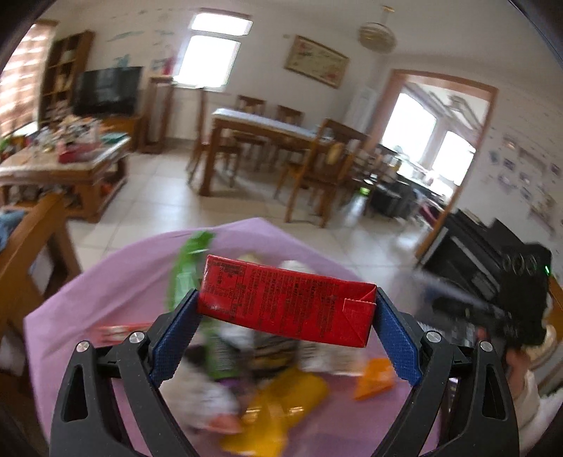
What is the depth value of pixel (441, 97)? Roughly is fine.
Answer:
about 8 ft
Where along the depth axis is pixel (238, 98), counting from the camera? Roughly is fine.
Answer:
about 8 ft
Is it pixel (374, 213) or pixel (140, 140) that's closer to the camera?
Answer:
pixel (140, 140)
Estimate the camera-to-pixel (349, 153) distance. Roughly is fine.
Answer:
about 6 ft
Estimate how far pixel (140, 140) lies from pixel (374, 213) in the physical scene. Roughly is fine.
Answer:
about 11 ft
